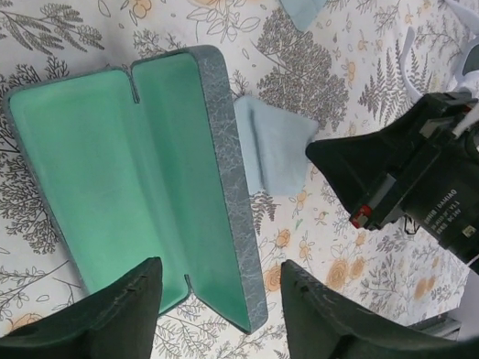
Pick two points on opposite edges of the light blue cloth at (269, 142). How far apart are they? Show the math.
Actual size ≈ 7.0 cm
Edge pixels: (257, 191), (278, 109)
Apparent size = √((278 − 257)² + (191 − 109)²) = 85 px
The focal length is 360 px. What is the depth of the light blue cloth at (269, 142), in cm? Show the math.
Depth = focal length × actual size / apparent size = 360 × 7.0 / 85 = 29.6 cm
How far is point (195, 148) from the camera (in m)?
0.179
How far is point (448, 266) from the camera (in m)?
0.643
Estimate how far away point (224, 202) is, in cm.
17.6
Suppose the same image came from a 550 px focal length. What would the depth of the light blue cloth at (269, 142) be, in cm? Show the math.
Depth = focal length × actual size / apparent size = 550 × 7.0 / 85 = 45.3 cm
